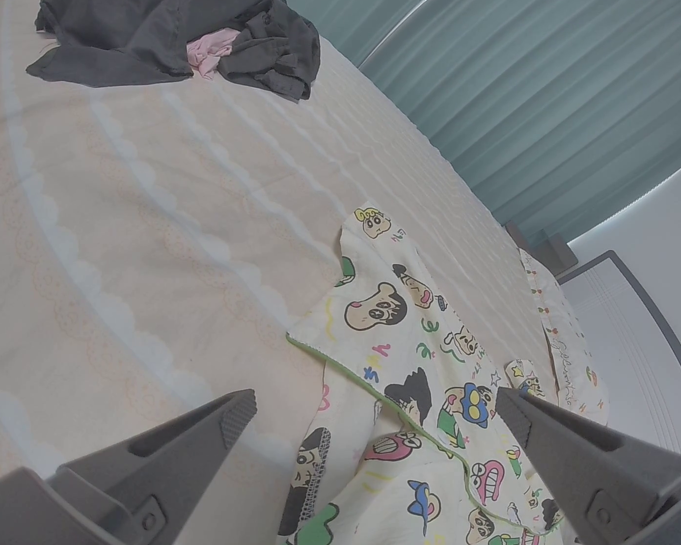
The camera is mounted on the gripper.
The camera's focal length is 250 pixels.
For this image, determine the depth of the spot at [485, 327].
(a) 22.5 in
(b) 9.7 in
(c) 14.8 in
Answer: (c) 14.8 in
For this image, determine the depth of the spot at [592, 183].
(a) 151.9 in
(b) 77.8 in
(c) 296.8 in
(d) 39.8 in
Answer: (d) 39.8 in
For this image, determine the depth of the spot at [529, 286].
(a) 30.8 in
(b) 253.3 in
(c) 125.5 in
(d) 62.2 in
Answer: (a) 30.8 in
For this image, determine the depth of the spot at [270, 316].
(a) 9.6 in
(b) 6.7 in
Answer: (b) 6.7 in
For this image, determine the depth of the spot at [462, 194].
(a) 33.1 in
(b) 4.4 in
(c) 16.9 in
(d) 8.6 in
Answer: (a) 33.1 in
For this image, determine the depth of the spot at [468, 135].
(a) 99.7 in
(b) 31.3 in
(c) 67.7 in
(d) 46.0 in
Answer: (d) 46.0 in
